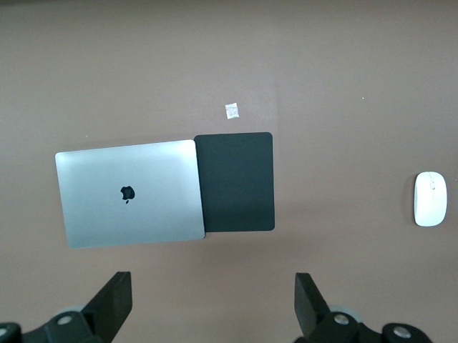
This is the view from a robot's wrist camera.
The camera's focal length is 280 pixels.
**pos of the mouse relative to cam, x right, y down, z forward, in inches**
[15.7, 1.7, 21.7]

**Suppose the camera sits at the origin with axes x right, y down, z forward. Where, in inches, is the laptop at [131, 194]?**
[-8.3, 1.7, 23.0]

